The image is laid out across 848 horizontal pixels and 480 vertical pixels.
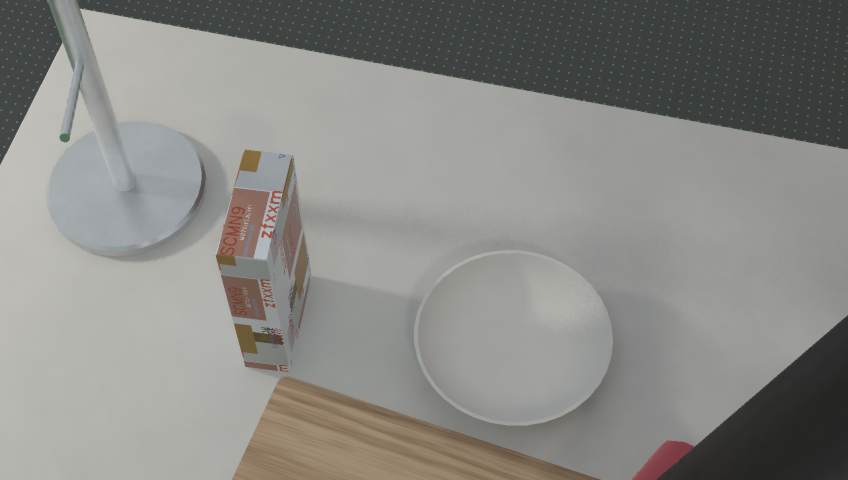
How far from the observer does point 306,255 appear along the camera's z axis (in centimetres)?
108.2

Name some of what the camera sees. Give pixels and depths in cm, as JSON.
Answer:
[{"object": "box", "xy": [265, 260], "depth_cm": 92.3}]

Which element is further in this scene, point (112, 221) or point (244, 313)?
point (112, 221)

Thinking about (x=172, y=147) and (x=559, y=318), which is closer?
(x=559, y=318)

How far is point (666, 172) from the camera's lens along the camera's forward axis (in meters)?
1.175

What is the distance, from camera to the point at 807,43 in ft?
7.596

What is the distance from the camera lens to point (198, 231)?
1.144 m

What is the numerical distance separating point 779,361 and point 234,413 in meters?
0.444

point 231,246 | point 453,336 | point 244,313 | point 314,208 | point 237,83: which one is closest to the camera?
point 231,246

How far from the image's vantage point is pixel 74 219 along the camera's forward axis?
1.135 m

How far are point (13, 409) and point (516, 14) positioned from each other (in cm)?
149.3

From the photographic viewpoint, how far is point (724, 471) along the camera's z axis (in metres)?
0.706

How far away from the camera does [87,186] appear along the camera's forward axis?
1.154 metres

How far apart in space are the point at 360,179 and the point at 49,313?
0.953 ft

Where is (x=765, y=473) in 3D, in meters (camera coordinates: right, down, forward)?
(0.173, 0.118, 0.667)

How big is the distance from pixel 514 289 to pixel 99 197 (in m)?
0.370

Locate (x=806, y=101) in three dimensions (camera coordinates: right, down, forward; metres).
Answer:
(0.653, -0.236, 2.246)

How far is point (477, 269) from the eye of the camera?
42.87 inches
